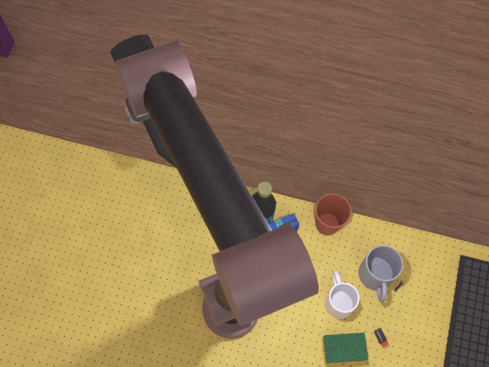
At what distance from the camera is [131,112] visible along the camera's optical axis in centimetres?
127.4

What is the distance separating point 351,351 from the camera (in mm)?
1531

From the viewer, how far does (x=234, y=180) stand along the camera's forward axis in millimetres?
965

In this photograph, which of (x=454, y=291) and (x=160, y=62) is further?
(x=454, y=291)

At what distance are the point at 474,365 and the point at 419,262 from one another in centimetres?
25.8

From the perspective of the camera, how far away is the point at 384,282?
1538 millimetres

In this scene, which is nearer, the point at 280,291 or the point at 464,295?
the point at 280,291

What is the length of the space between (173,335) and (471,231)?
1.384m

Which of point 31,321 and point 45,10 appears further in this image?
point 45,10

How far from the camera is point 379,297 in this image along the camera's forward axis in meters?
1.574

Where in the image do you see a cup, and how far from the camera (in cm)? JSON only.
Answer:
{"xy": [331, 213], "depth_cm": 167.5}

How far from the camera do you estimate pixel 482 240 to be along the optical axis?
2.507m

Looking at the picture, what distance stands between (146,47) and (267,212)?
43.9cm

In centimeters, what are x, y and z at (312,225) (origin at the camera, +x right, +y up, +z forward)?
(16.4, -10.1, 167.2)

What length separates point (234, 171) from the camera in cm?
98.6

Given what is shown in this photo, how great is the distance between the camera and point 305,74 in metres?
2.743

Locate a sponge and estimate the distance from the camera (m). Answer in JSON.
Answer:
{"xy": [344, 348], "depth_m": 1.533}

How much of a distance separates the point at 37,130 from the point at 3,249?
42.48 inches

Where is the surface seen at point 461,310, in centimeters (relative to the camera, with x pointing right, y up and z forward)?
(49.8, -29.1, 158.7)
